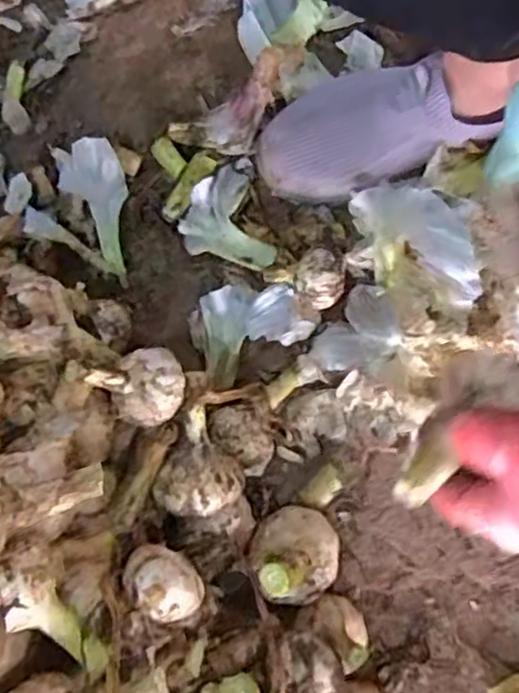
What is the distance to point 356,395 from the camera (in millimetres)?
456

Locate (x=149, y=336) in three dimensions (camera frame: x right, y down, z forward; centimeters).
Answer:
(-8.1, -0.9, 51.2)

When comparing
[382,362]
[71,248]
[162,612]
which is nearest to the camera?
[162,612]

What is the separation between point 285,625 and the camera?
45.4cm

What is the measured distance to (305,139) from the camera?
1.503 feet

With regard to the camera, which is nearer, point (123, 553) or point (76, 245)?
point (123, 553)

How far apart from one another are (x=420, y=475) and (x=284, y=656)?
0.16 metres

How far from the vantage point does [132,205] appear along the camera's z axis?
1.701 feet

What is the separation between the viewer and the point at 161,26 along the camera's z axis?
54.2 cm

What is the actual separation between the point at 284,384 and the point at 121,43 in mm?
317

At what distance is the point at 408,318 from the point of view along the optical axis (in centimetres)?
43.7

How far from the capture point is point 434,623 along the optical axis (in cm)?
47.0

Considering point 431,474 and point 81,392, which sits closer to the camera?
point 431,474

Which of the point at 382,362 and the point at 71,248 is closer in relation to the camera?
the point at 382,362

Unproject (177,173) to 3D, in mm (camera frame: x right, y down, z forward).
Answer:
(-63, -135, 514)

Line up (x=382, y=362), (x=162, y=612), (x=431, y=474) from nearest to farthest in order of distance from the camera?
(x=431, y=474)
(x=162, y=612)
(x=382, y=362)

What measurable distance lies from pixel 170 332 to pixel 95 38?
0.25 meters

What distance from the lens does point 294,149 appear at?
46.2 cm

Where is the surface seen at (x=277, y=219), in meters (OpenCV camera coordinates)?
(0.014, -0.098, 0.507)

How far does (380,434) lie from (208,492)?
4.93 inches

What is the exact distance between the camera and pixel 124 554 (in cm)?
40.9

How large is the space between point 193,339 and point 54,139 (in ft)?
0.67

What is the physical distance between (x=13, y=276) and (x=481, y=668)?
0.41 m
